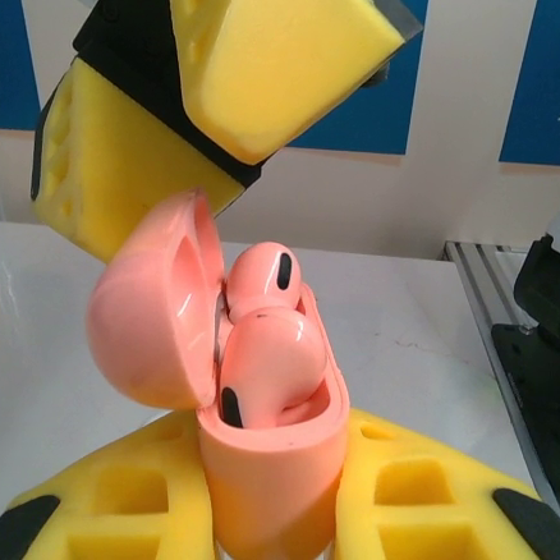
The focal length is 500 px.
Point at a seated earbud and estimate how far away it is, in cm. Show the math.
Location: (274, 362)
Endpoints: (220, 367), (325, 367)
Span in the image = 325 − 220 = 105 px
Actual span ≈ 1.4 cm
Distance from the camera = focal length × actual span / span in the image = 500 × 1.4 / 105 = 6.7 cm
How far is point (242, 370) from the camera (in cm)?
6.7
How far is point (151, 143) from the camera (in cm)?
13.2
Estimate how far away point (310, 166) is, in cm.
71.3
